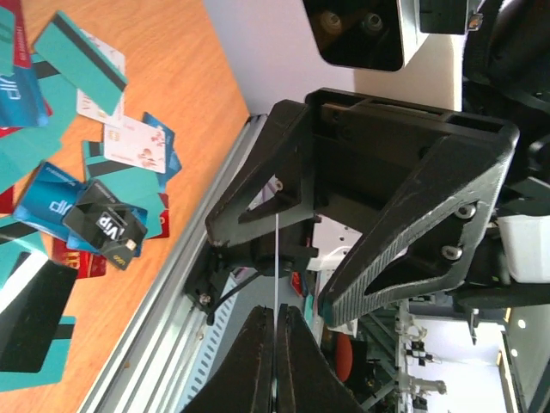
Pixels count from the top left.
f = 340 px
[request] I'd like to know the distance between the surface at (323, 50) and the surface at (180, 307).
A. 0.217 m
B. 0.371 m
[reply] B. 0.371 m
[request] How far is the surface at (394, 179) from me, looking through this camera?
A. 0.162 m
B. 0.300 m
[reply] A. 0.162 m
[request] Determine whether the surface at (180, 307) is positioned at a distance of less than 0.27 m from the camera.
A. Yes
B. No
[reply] B. No
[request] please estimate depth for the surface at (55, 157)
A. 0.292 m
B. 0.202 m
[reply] A. 0.292 m
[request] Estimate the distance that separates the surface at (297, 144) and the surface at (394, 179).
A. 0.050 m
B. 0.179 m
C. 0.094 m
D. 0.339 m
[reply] A. 0.050 m
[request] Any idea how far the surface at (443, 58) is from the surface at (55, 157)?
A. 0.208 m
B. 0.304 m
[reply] B. 0.304 m
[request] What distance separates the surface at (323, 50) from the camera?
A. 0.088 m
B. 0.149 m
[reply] B. 0.149 m
